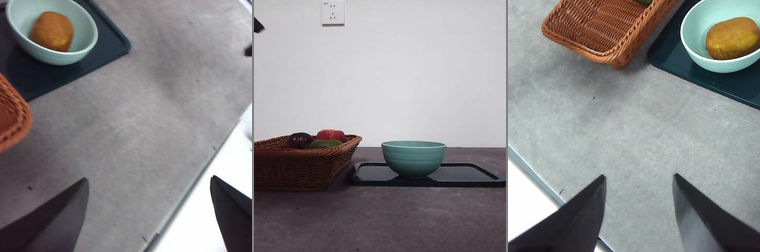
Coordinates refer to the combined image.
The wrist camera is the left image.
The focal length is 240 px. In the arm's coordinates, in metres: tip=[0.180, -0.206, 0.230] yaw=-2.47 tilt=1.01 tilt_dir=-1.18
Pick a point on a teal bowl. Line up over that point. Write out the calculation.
Teal bowl: at (86, 47)
Going straight down, the gripper lands at: (79, 242)
Error right in the picture ≈ -0.042 m (measured in the arm's xy plane; from this camera angle, the point appears right of the landing spot)
Error up in the picture ≈ 0.263 m
Picture right, in the arm's axes = (cos(yaw), sin(yaw)) = (cos(-2.47), sin(-2.47)) = (-0.783, -0.622)
Picture up, in the arm's axes = (-sin(yaw), cos(yaw)) = (0.622, -0.783)
Move = error right × picture right + error up × picture up = -0.042 × (-0.783, -0.622) + 0.263 × (0.622, -0.783) = (0.196, -0.180) m
Goal = tip + move = (0.180, -0.206) + (0.196, -0.180) = (0.376, -0.386) m
Length of the move = √(0.196² + (-0.180)²) = 0.266 m
Lined up already (within 0.02 m)? 0.266 ≥ 0.02, so no
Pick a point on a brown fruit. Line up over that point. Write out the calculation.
Brown fruit: at (52, 31)
Going straight down, the gripper lands at: (79, 242)
Error right in the picture ≈ -0.093 m
Error up in the picture ≈ 0.263 m
Picture right, in the arm's axes = (cos(yaw), sin(yaw)) = (cos(-2.47), sin(-2.47)) = (-0.783, -0.622)
Picture up, in the arm's axes = (-sin(yaw), cos(yaw)) = (0.622, -0.783)
Move = error right × picture right + error up × picture up = -0.093 × (-0.783, -0.622) + 0.263 × (0.622, -0.783) = (0.236, -0.148) m
Goal = tip + move = (0.180, -0.206) + (0.236, -0.148) = (0.416, -0.354) m
Length of the move = √(0.236² + (-0.148)²) = 0.279 m
Lined up already (within 0.02 m)? 0.279 ≥ 0.02, so no
